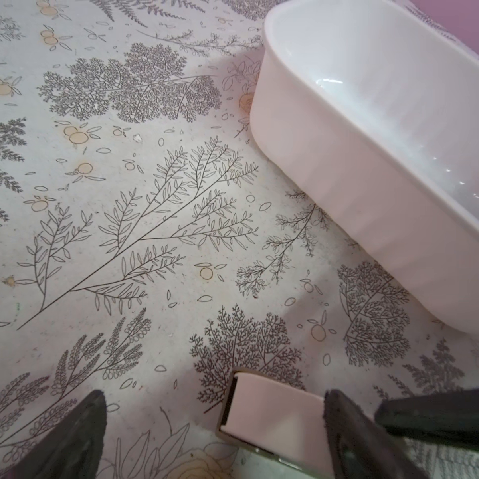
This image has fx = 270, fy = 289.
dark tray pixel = no dark tray in view
